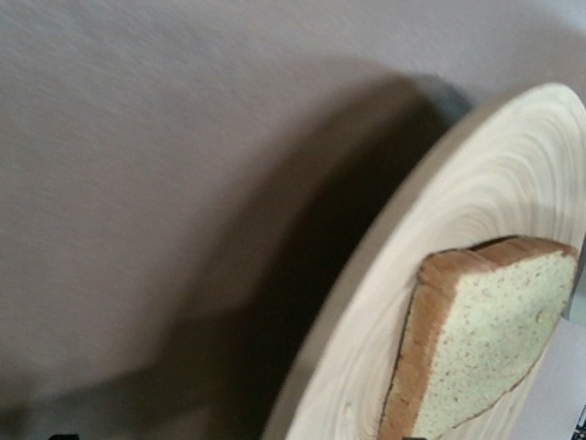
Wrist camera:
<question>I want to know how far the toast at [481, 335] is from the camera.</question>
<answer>approximately 10.0in</answer>
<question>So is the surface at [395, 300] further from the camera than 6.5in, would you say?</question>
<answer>yes</answer>
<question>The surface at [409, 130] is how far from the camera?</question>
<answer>approximately 9.3in</answer>
